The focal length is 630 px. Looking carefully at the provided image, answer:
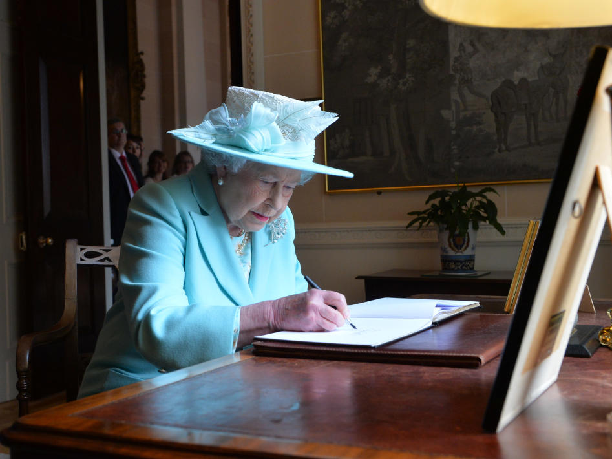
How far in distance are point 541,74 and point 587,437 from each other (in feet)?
11.4

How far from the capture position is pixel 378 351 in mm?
1164

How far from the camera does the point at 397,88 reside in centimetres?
417

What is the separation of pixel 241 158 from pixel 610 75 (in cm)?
125

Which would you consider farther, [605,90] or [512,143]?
[512,143]

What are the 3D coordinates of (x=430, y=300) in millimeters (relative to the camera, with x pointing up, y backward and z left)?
(-203, -1800, -352)

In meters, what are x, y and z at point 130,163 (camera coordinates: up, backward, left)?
(0.67, -6.49, 1.79)

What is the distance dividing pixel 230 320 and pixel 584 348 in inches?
28.8

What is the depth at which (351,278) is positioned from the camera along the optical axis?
14.5 ft

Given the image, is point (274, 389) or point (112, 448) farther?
point (274, 389)

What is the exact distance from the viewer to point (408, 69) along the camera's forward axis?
13.5 feet

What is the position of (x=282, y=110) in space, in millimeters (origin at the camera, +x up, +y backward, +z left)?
(345, -1835, 67)

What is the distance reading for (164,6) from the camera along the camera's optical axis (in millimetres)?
8052

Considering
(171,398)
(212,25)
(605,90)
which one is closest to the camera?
(605,90)

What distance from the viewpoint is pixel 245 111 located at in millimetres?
1798

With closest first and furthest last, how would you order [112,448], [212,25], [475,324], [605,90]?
[605,90] < [112,448] < [475,324] < [212,25]

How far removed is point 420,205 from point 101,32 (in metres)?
2.91

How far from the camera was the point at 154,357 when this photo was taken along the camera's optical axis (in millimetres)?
1425

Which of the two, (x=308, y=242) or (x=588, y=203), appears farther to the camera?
(x=308, y=242)

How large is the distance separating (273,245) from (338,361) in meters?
0.88

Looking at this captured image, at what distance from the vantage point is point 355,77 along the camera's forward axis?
14.1 feet

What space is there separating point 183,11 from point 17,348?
22.1ft

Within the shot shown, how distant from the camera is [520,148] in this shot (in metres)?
3.86
